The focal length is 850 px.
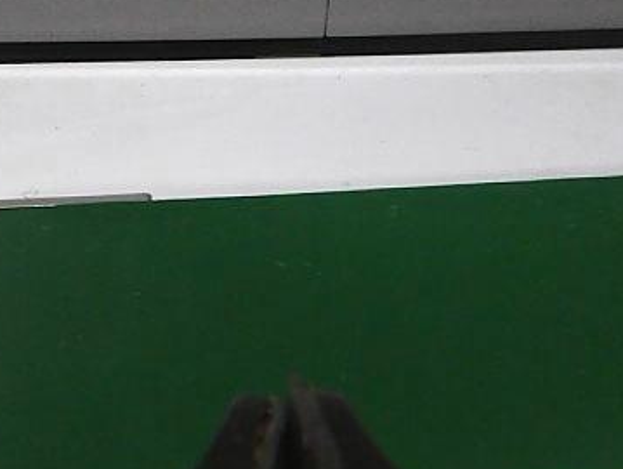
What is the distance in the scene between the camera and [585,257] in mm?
381

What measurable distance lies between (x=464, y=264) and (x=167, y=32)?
279mm

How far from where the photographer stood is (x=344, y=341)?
0.35 metres

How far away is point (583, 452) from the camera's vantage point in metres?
0.32

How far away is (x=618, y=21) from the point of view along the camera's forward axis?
0.58m

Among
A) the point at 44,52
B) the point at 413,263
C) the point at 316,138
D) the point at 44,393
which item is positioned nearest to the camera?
the point at 44,393

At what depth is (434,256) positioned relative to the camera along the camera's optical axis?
1.237 feet

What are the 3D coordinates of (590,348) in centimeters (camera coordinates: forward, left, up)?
(35.0, -11.3, -4.6)

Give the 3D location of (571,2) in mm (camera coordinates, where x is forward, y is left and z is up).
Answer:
(558, -166, 148)

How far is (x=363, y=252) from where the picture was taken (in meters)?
0.38

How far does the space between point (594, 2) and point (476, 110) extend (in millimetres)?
106

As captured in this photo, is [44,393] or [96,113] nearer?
[44,393]

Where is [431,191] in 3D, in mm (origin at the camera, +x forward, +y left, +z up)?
(402, -56, 20)

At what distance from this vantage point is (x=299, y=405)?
4.43 inches

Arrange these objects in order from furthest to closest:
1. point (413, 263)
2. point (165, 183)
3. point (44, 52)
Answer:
1. point (44, 52)
2. point (165, 183)
3. point (413, 263)

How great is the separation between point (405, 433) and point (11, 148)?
303 millimetres

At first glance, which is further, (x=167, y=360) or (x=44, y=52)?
(x=44, y=52)

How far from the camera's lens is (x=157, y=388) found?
0.33 m

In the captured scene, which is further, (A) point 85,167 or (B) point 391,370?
(A) point 85,167

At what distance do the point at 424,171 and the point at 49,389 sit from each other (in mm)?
266

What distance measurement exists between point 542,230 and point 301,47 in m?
0.25

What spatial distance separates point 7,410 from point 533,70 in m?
0.40

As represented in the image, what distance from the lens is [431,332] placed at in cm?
35.1
